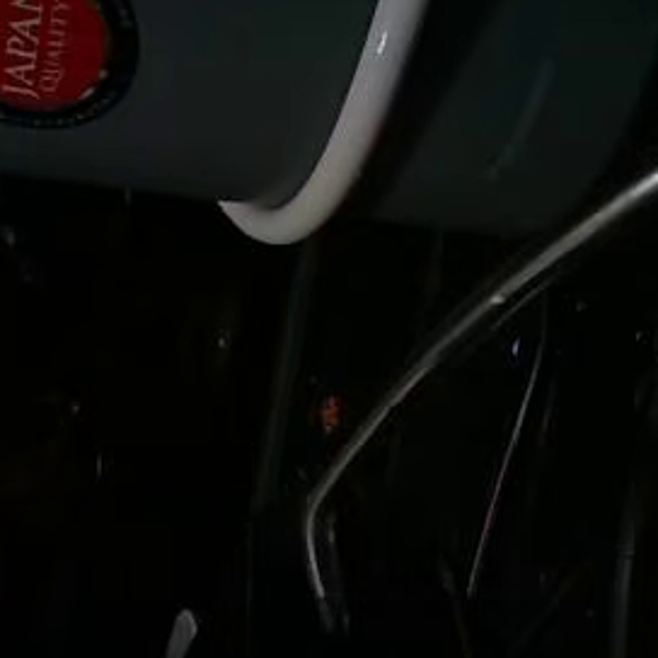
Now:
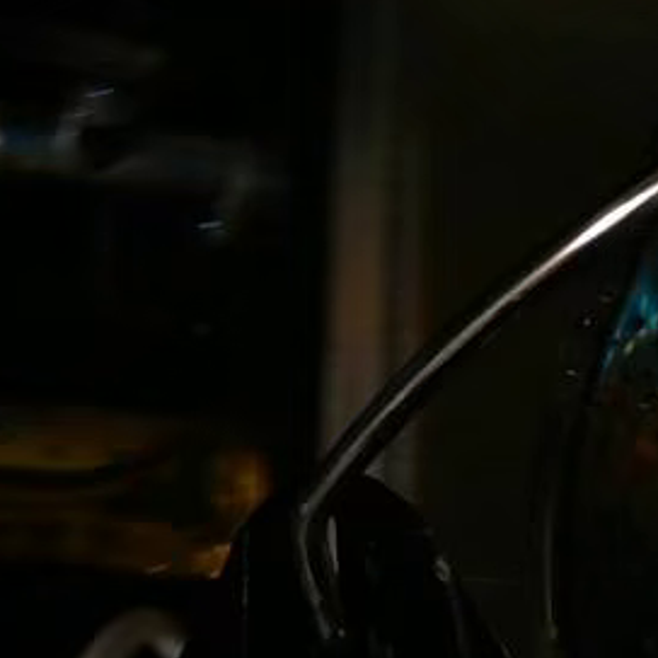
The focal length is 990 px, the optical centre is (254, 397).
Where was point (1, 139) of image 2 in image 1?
out of view
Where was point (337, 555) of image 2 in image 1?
on the gripper
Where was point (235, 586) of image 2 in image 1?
on the gripper
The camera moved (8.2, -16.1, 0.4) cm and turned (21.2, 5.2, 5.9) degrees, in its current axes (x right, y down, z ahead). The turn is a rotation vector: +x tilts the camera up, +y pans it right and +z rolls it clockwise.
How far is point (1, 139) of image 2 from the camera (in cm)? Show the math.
Same point in image 1: out of view, so can't triangulate
Depth by eye: about 35.4 cm
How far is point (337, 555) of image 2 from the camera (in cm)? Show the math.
Same point in image 1: it moves with the camera, so can't triangulate
Depth by eye: about 8.8 cm
